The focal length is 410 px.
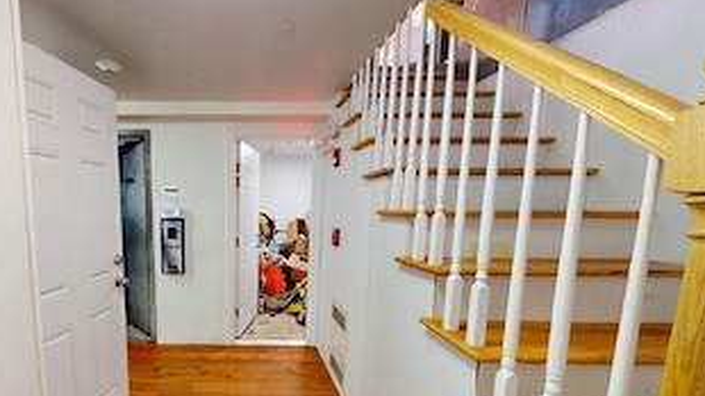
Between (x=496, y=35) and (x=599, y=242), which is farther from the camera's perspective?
(x=599, y=242)

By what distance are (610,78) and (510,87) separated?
6.37 ft

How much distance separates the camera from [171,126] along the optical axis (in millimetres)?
3078

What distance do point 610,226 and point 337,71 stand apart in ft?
5.20

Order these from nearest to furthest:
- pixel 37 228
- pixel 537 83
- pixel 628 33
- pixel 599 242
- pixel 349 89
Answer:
pixel 537 83 → pixel 37 228 → pixel 599 242 → pixel 628 33 → pixel 349 89

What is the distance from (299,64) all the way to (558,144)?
136cm

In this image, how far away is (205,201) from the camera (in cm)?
316

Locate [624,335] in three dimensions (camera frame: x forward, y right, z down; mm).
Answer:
(807, 409, 239)

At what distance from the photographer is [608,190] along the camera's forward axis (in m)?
2.12

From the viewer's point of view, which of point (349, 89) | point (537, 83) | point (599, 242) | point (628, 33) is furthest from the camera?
point (349, 89)

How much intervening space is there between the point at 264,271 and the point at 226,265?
4.92 feet

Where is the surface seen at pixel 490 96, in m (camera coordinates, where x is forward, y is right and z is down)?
(2.58, 0.63, -0.52)

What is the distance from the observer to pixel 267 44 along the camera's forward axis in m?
2.09

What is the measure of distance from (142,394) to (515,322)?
7.62 ft

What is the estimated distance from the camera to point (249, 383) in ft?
8.44

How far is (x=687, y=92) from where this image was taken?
185 cm

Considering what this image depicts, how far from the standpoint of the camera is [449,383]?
1.29 m

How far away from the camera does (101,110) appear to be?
1824 millimetres

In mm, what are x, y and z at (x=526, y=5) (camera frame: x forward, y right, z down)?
(2783, 836, -1038)

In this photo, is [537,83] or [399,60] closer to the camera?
[537,83]

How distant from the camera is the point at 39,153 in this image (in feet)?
4.45

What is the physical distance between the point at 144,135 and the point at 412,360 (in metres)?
2.63

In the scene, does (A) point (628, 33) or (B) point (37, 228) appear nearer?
(B) point (37, 228)
